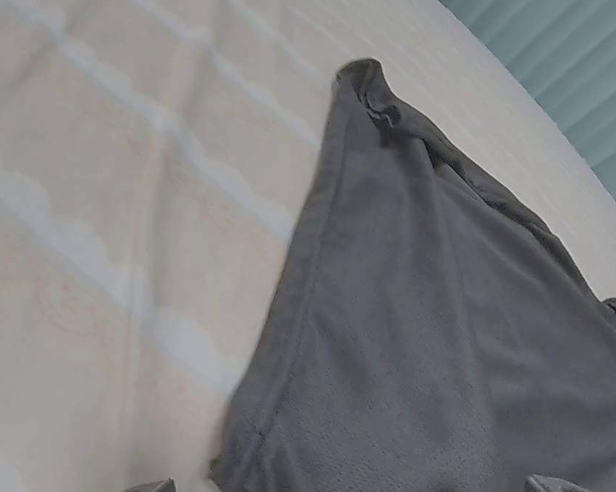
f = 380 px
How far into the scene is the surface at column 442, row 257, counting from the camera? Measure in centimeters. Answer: About 20.2 cm.
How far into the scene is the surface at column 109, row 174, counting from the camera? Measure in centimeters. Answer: About 14.6 cm.
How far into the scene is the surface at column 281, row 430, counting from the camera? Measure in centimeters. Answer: About 11.8 cm.
